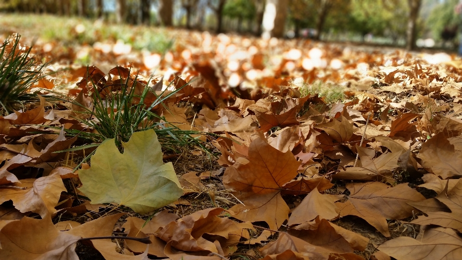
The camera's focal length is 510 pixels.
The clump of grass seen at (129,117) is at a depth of eighty-five centimetres.
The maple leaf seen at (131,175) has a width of fourteen centimetres.
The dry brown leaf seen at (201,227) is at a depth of sixty-six centimetres.
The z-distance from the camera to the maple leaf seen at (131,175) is seventy centimetres.
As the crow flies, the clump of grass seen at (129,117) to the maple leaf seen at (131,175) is seventeen centimetres.
